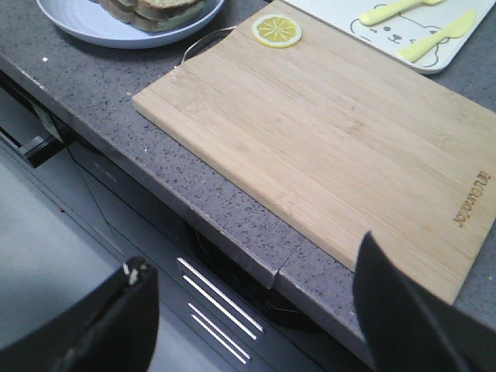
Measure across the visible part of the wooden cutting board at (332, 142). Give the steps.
True size ~ 32.4 cm
Edge pixels: (184, 64), (490, 226)
Apparent size = sqrt((490 - 184)**2 + (226 - 64)**2) = 346 px
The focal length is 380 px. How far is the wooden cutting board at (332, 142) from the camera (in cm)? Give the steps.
Depth = focal length * true size / apparent size = 380 * 32.4 / 346 = 35.6 cm
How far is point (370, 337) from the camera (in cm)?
10.2
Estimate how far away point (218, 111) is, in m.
0.37
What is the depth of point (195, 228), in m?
0.35
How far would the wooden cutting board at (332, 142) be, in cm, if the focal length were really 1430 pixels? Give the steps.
Depth = focal length * true size / apparent size = 1430 * 32.4 / 346 = 133.9 cm
